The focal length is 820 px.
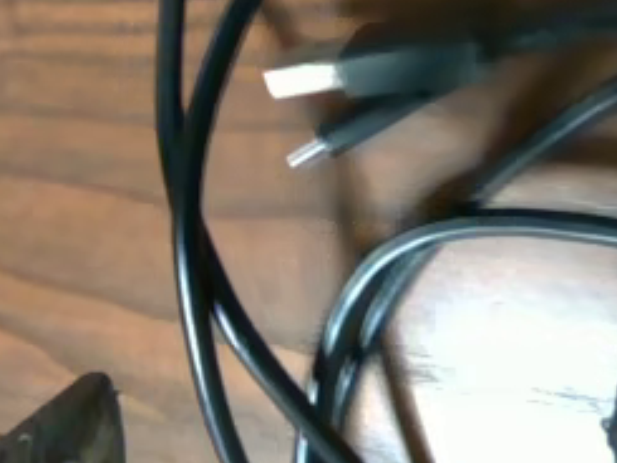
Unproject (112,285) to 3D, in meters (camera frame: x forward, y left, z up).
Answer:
(0.186, 0.043, -0.012)

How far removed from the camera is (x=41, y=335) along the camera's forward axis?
202mm

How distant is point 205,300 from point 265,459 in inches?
1.75

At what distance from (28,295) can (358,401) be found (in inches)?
3.49

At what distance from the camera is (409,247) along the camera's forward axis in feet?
0.46

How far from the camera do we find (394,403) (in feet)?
0.51

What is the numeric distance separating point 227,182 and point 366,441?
57mm

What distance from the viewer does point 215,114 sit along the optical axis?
0.15 meters

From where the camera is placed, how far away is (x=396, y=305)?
0.15 meters

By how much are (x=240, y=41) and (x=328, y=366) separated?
0.06 metres

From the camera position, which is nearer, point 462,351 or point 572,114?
point 572,114

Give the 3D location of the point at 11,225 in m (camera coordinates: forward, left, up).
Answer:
(0.198, 0.070, 0.002)

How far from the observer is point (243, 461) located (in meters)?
0.16

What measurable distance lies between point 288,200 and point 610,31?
0.07m

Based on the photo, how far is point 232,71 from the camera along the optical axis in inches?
6.06

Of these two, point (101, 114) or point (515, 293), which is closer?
point (515, 293)

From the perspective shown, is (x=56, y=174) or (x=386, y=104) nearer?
(x=386, y=104)

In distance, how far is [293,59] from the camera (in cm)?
14.2

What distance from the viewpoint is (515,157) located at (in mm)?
128

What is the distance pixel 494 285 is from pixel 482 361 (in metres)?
0.01

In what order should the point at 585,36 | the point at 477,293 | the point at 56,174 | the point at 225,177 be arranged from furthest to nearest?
the point at 56,174, the point at 225,177, the point at 477,293, the point at 585,36

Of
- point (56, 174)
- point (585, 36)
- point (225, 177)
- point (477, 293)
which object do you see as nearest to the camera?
point (585, 36)

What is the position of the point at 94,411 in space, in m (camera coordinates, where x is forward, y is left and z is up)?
(0.098, 0.024, -0.020)
